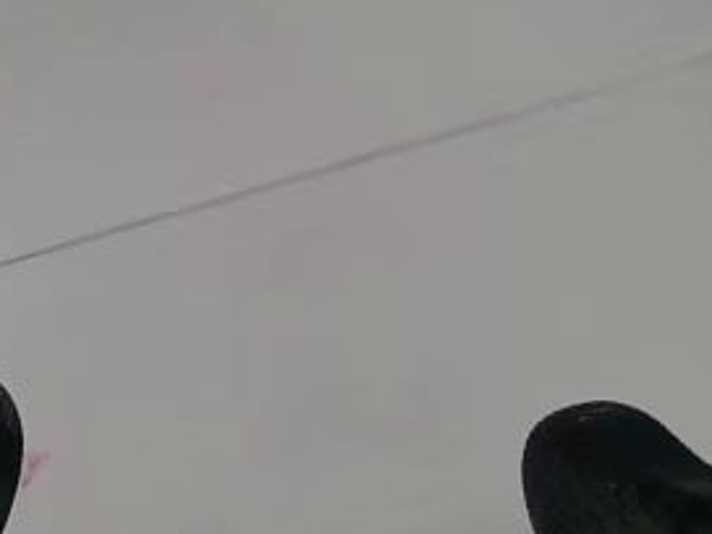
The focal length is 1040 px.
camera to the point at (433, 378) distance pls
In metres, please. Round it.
Roughly 0.20 metres.
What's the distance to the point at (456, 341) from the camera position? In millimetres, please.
The camera is 205 millimetres from the point at (456, 341).
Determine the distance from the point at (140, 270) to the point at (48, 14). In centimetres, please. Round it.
I'd say 17 centimetres.
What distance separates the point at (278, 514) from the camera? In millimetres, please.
I'd estimate 176 millimetres.
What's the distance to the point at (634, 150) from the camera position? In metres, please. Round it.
Somewhere near 0.24 metres.
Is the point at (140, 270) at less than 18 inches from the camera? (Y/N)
Y
